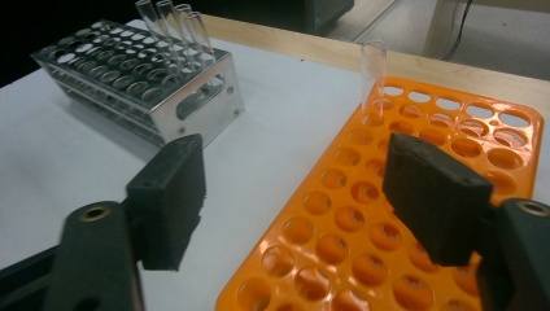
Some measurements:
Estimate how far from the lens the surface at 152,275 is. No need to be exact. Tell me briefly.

The surface at 152,275 sits about 21 centimetres away.

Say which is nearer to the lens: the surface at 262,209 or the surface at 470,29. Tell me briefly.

The surface at 262,209, I think.

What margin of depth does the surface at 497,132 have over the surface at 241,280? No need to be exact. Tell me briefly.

I'd say 5 centimetres.

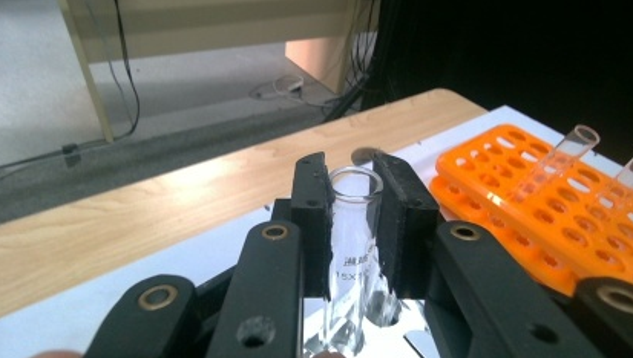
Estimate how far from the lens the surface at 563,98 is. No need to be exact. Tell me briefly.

The surface at 563,98 sits about 94 centimetres away.

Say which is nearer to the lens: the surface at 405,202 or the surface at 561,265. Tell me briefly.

The surface at 405,202, I think.

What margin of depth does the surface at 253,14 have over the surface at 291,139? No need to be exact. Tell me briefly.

I'd say 98 centimetres.

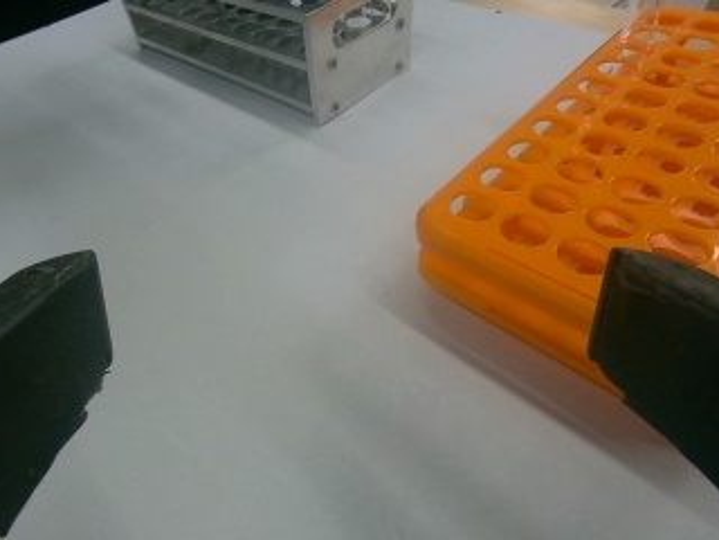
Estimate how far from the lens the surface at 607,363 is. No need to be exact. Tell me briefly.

The surface at 607,363 sits about 9 centimetres away.

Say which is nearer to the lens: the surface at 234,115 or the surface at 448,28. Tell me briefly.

The surface at 234,115, I think.

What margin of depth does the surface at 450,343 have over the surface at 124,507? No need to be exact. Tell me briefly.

I'd say 4 centimetres.

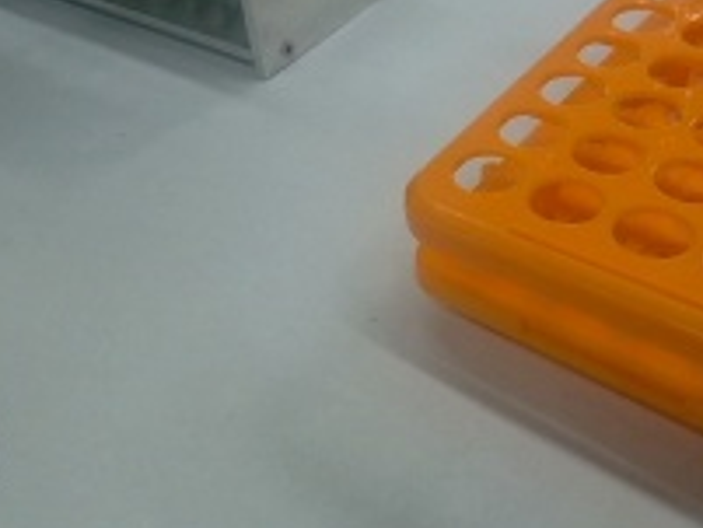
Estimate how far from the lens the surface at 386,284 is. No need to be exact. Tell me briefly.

The surface at 386,284 sits about 25 centimetres away.

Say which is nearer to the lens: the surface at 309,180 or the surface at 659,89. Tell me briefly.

The surface at 659,89, I think.

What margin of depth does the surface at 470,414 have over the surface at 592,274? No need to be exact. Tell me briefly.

I'd say 3 centimetres.

